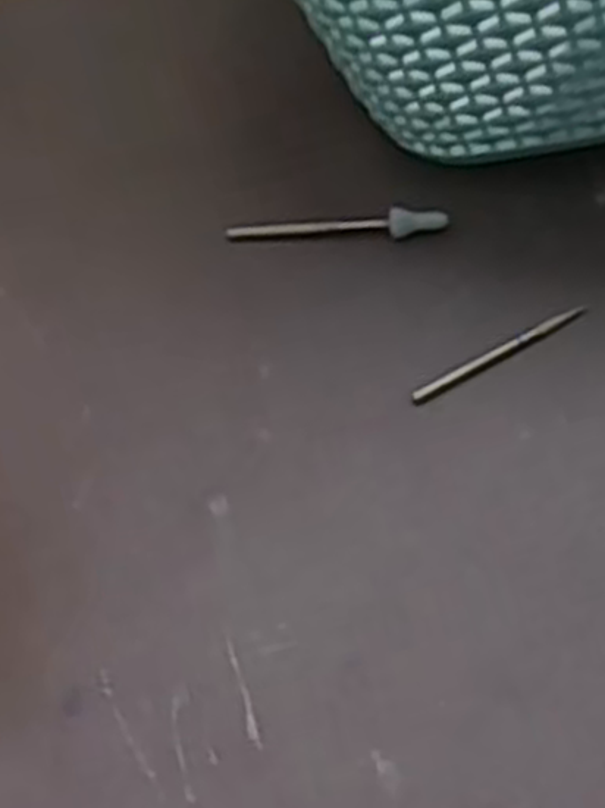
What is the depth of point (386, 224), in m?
0.245
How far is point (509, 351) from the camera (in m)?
0.231
